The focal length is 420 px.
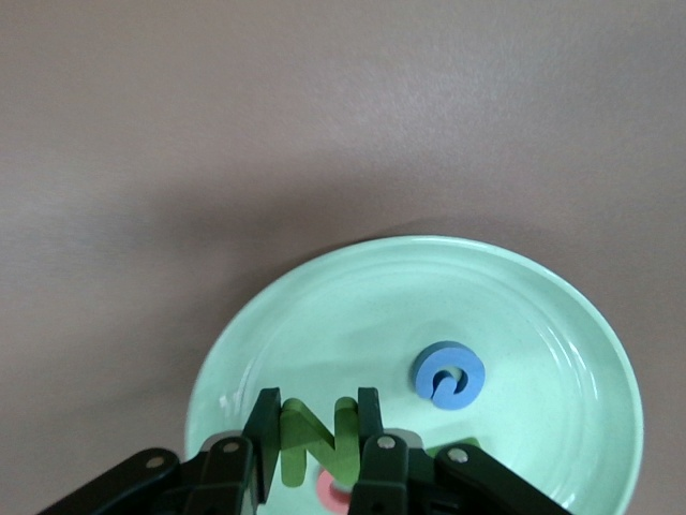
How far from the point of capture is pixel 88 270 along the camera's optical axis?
0.19m

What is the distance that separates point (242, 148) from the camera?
6.99 inches

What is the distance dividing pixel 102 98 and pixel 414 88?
0.430 feet

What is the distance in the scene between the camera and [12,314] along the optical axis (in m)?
0.19

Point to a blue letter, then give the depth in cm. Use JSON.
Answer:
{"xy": [449, 373], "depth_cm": 19.2}

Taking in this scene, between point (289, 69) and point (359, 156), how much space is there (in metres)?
0.04

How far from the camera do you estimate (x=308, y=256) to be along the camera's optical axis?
0.616ft

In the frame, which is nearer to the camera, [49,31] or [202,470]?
[202,470]

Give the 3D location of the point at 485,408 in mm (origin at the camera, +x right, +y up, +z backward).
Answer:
(68, -72, -200)

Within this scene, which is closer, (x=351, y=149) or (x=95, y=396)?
(x=351, y=149)

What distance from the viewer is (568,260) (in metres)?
0.19

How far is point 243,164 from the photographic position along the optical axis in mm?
179

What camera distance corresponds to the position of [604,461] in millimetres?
188

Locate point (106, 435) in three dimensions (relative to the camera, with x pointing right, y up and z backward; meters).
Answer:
(-0.121, -0.089, -0.208)

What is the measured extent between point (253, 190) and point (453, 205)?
3.46 inches

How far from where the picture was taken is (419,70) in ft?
0.56

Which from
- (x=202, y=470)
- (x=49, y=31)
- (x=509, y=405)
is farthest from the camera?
(x=509, y=405)

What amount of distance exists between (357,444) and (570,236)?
5.07 inches
